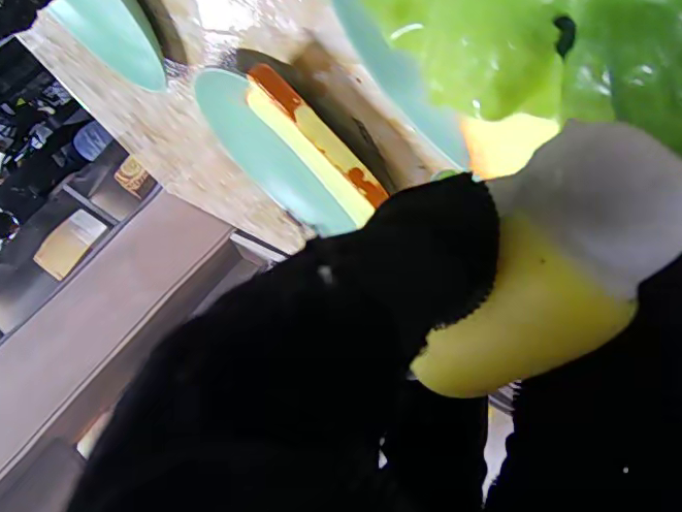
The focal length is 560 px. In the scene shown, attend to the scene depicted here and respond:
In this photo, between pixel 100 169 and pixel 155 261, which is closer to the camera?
pixel 155 261

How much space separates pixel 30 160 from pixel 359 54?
3162mm

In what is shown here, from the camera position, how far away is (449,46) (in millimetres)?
171

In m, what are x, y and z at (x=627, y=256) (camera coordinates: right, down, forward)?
(0.042, 0.000, 0.079)

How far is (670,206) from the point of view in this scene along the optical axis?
0.077m

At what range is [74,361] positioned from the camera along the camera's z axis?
74.9 centimetres

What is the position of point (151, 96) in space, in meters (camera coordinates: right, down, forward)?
(-0.175, -0.148, 0.551)

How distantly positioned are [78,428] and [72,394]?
0.155 ft

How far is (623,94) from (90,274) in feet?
2.646

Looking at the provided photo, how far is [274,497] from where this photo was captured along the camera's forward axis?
0.054m

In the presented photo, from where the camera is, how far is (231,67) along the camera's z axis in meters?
0.377

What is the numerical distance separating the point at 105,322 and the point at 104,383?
8.9cm

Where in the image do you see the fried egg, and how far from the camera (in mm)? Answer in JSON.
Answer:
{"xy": [562, 278], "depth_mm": 82}

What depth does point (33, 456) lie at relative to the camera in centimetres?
68.6

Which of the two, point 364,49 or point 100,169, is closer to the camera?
point 364,49

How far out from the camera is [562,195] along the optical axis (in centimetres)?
8.3

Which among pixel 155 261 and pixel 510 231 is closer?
pixel 510 231

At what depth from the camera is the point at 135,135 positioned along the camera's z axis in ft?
2.394
